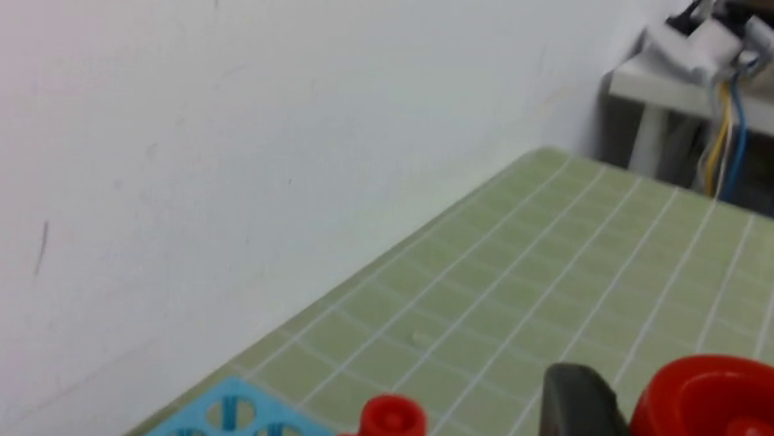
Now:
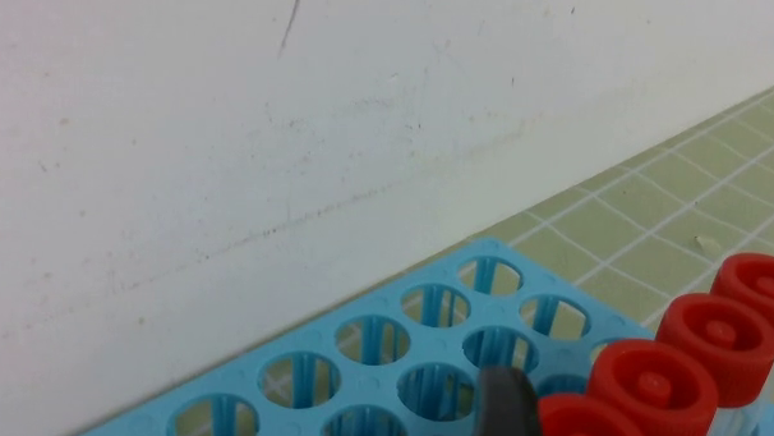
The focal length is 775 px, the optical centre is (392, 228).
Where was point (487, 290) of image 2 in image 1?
[230, 423]
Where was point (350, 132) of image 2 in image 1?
[105, 313]
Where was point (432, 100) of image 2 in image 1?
[176, 272]
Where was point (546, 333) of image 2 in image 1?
out of view
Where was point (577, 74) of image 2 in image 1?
[304, 220]
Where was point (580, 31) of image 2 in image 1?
[299, 190]
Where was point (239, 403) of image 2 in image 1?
out of view
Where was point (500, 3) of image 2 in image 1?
[222, 191]
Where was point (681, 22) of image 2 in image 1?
[388, 160]
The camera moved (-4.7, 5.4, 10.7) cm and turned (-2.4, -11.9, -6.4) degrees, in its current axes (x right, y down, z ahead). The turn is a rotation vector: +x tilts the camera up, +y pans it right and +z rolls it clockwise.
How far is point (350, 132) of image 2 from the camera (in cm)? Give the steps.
Same point in image 1: (105, 313)
Lens distortion: small
Without the rotation = (105, 313) rotated by (2.4, 11.9, 6.4) degrees = (272, 255)
Parallax in y = 255 - 132 = 123 px
Pixels from centre = 255 - 228 = 27 px
Depth = (focal length * move down - pixels from centre * move ahead) / parallax = (775 * 5.4 - 27 * 10.7) / 123 = (4185 - 288.9) / 123 = 3896.1 / 123 = 31.7 cm
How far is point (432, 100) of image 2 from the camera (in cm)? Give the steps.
Same point in image 1: (176, 272)
Lens distortion: small
Without the rotation = (176, 272) rotated by (2.4, 11.9, 6.4) degrees = (340, 224)
Parallax in y = 224 - 100 = 124 px
Pixels from centre = 224 - 228 = -4 px
Depth = (focal length * move down - pixels from centre * move ahead) / parallax = (775 * 5.4 - (-4) * 10.7) / 124 = (4185 - (-42.8)) / 124 = 4227.8 / 124 = 34.1 cm
